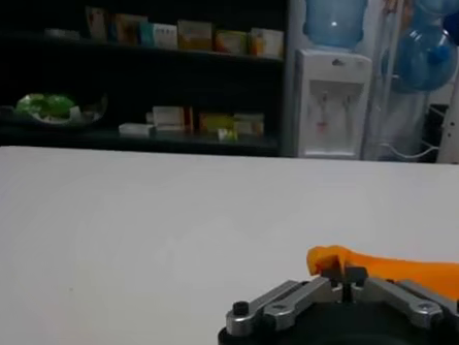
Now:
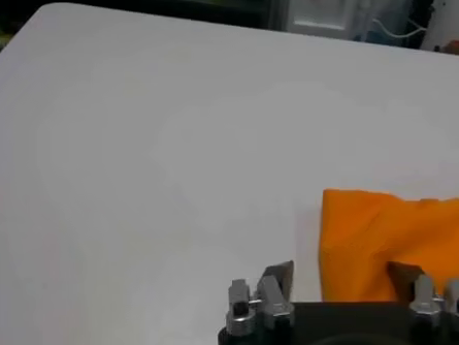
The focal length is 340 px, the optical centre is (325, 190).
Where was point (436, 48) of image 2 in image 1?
[454, 163]
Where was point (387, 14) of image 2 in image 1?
[400, 139]
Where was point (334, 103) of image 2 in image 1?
[248, 228]
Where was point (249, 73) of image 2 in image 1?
[157, 200]
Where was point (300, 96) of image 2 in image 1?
[206, 222]
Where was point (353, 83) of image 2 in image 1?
[286, 202]
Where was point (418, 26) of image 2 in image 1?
[430, 145]
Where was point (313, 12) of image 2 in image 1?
[322, 143]
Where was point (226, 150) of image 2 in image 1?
[48, 300]
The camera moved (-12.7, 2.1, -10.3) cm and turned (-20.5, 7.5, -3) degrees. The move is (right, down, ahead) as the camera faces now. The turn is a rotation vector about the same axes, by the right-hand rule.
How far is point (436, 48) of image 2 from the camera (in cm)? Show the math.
Same point in image 1: (454, 163)
Lens distortion: small
Without the rotation = (454, 163) rotated by (20.5, -7.5, 3) degrees = (419, 42)
Disparity in x = 419 - 436 = -17 px
Pixels from centre = 419 - 325 = 94 px
Depth = (focal length * move right - pixels from centre * move ahead) / disparity = (340 * (-12.7) - 94 * (-10.3)) / (-17) = (-4318 - (-968.2)) / (-17) = -3349.8 / (-17) = 197.0 cm
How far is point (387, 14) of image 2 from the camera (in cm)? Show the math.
Same point in image 1: (400, 139)
Lens distortion: small
Without the rotation = (400, 139) rotated by (20.5, -7.5, 3) degrees = (367, 8)
Disparity in x = 367 - 387 = -20 px
Pixels from centre = 367 - 325 = 42 px
Depth = (focal length * move right - pixels from centre * move ahead) / disparity = (340 * (-12.7) - 42 * (-10.3)) / (-20) = (-4318 - (-432.6)) / (-20) = -3885.4 / (-20) = 194.3 cm
